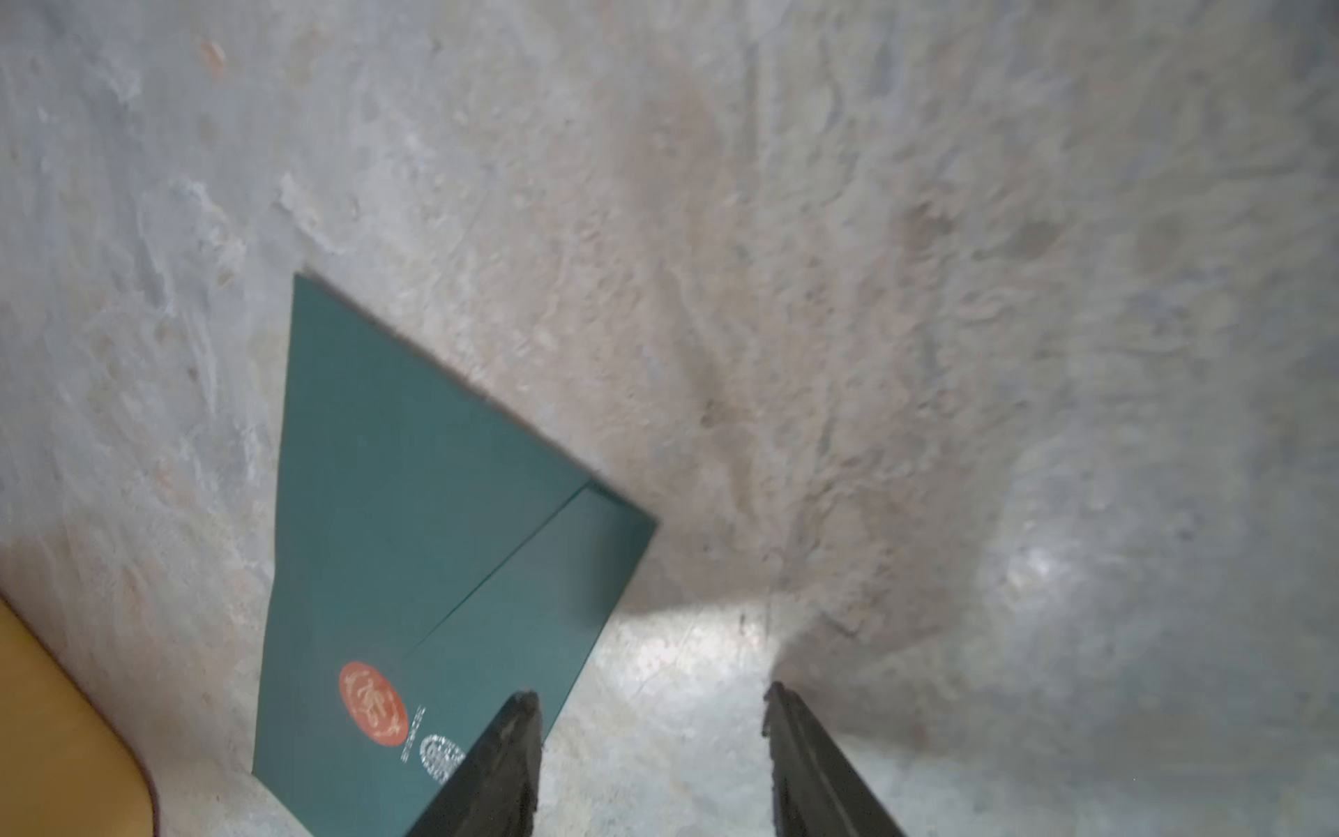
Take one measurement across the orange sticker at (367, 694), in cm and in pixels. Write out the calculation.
Physical span ≈ 3.2 cm
Edge pixels: (345, 665), (402, 742)
Apparent span = √((402 - 345)² + (742 - 665)²) = 96 px
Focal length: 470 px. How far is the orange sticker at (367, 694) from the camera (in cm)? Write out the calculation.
Depth = focal length · physical span / apparent span = 470 · 3.2 / 96 = 15.7 cm
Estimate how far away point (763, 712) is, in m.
0.101
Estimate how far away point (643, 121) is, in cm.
8.2
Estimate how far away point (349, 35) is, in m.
0.101
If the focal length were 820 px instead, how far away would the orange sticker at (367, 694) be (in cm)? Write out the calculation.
Depth = focal length · physical span / apparent span = 820 · 3.2 / 96 = 27.3 cm
